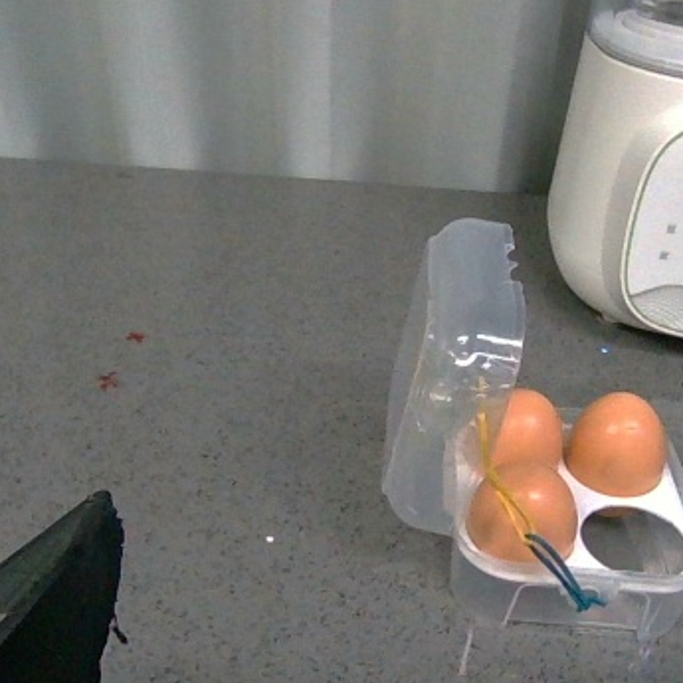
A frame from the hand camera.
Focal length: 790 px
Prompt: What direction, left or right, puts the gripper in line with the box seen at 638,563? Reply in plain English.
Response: With the gripper as reference, the box seen at 638,563 sits to the right.

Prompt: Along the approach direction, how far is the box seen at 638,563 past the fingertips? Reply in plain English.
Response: To be level with the box seen at 638,563, the gripper must still advance 155 millimeters.

